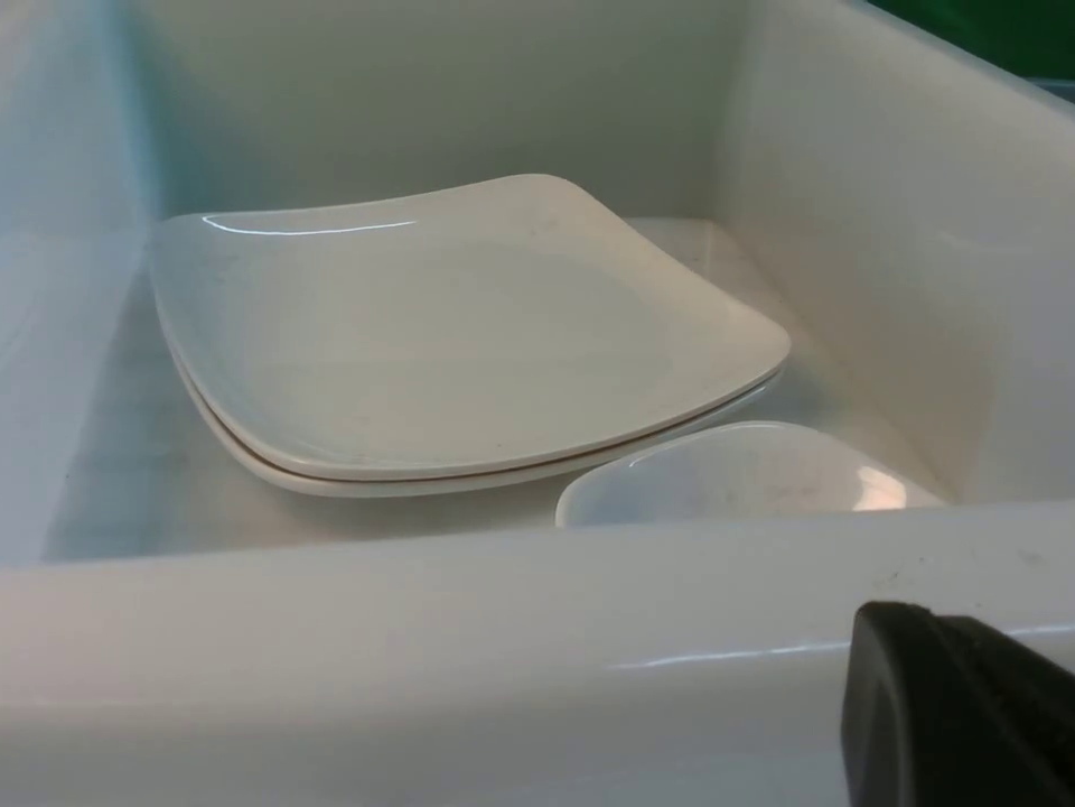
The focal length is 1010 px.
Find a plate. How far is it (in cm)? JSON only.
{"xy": [456, 332], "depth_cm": 46.4}
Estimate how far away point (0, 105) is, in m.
0.349
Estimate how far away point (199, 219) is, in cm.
52.9
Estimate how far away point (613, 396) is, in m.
0.427
